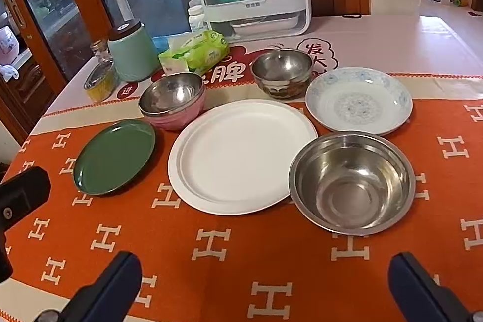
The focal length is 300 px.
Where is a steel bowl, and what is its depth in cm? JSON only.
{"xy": [352, 182], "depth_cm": 39.4}
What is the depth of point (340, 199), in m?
0.384
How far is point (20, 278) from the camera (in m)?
0.363
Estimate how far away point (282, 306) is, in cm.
30.8
